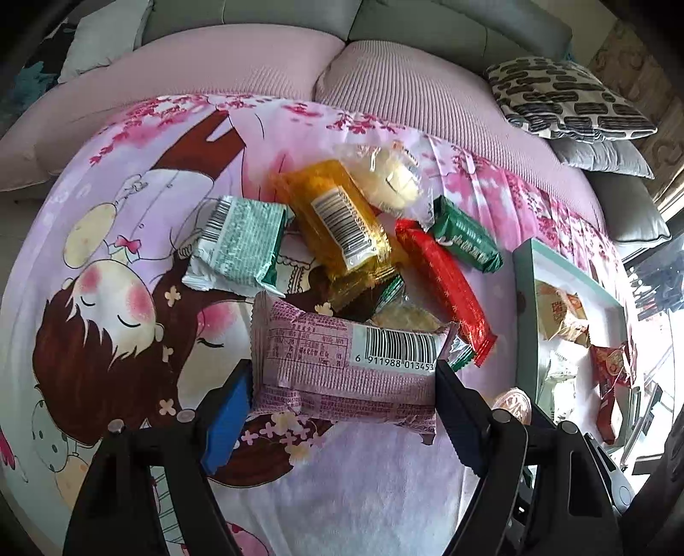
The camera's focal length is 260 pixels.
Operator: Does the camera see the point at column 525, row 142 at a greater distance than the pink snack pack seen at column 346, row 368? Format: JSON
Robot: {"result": true}
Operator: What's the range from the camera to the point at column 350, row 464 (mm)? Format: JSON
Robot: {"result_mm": 143}
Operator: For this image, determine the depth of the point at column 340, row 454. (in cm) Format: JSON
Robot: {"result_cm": 14.5}
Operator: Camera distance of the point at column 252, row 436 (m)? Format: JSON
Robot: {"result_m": 0.138}
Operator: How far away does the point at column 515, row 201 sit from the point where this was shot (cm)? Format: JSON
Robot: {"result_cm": 27.3}
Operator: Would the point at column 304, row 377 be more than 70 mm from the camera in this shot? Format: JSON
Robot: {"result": true}
